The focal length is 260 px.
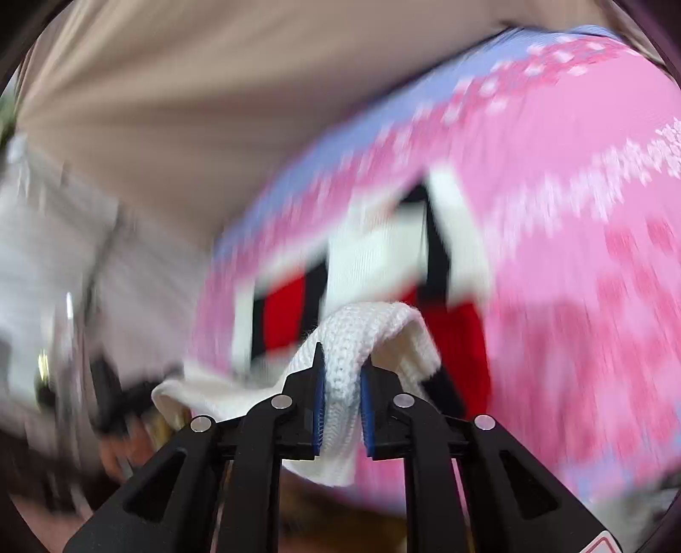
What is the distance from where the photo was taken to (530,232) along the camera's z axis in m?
0.210

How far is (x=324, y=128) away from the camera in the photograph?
656mm

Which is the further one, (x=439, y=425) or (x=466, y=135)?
(x=466, y=135)

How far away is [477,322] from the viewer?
224 millimetres

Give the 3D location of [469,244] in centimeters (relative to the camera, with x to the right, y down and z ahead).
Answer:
(13.6, -4.4, 25.7)

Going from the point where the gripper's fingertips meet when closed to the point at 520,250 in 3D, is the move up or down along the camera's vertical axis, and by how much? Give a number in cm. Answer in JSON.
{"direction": "up", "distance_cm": 7.0}

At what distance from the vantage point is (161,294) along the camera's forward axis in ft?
2.712

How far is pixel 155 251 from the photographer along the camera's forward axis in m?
0.830

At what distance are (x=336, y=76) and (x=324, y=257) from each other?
1.414ft

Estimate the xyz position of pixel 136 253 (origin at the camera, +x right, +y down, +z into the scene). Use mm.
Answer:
(-778, -122, 769)

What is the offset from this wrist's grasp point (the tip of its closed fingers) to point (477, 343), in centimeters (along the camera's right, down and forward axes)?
(12.2, 1.7, 8.6)

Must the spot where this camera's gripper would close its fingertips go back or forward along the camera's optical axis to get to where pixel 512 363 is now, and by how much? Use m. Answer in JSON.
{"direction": "forward", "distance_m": 0.058}

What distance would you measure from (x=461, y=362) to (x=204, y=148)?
0.836 meters

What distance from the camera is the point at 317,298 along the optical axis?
39.1 cm

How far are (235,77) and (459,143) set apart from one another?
502mm

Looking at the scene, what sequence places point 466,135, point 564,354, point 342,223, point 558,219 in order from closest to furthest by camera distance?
point 564,354, point 558,219, point 466,135, point 342,223

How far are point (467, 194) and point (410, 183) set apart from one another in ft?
0.320

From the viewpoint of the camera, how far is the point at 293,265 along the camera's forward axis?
48.2cm

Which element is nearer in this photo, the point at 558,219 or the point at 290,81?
the point at 558,219

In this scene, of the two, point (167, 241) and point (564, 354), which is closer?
point (564, 354)

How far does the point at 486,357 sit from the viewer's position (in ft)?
0.676

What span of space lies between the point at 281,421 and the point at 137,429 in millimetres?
351

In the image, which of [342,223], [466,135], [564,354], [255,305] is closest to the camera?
[564,354]

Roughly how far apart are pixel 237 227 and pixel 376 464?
84.8 centimetres

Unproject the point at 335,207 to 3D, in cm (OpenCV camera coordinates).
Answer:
(-1.3, -14.0, 46.3)

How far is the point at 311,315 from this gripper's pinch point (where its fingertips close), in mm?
262

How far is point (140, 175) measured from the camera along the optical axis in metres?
0.648
